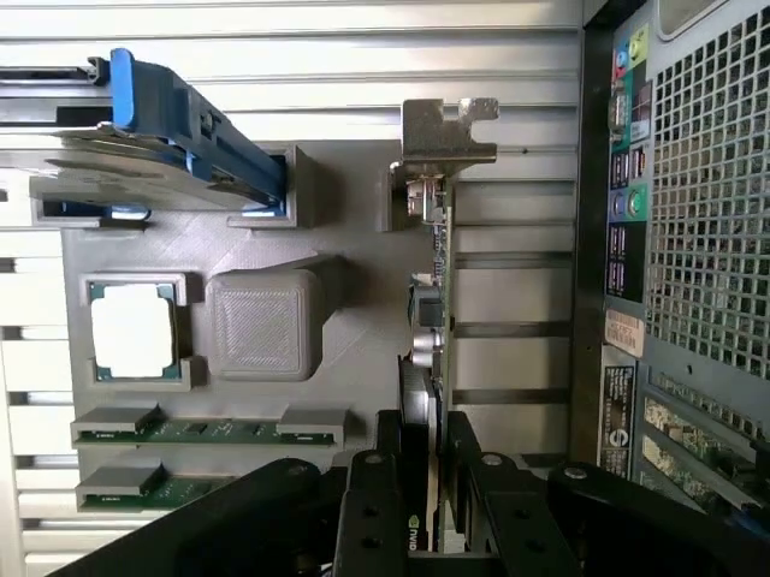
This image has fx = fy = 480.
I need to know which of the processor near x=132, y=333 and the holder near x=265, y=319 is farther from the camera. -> processor
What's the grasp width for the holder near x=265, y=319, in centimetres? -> 2.9
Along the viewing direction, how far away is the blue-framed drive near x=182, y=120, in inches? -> 4.3
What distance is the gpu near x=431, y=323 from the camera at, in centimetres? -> 14.9
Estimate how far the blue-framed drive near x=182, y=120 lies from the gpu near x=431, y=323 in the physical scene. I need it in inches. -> 3.5
